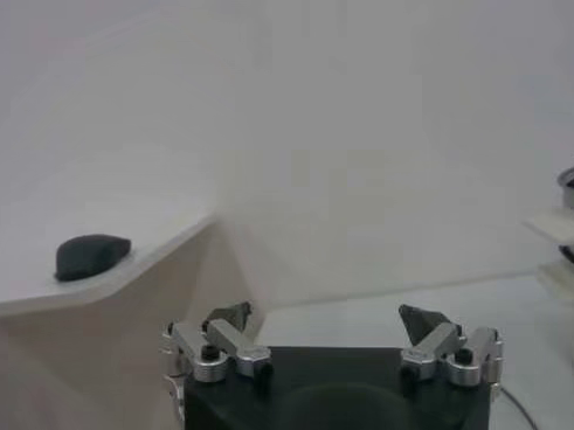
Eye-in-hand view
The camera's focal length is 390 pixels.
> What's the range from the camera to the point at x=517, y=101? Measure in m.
0.586 m.
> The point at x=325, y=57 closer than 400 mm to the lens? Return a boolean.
False
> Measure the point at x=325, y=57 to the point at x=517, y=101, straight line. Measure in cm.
31.4 cm.
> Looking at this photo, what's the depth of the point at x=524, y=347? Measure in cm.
47.2 cm.
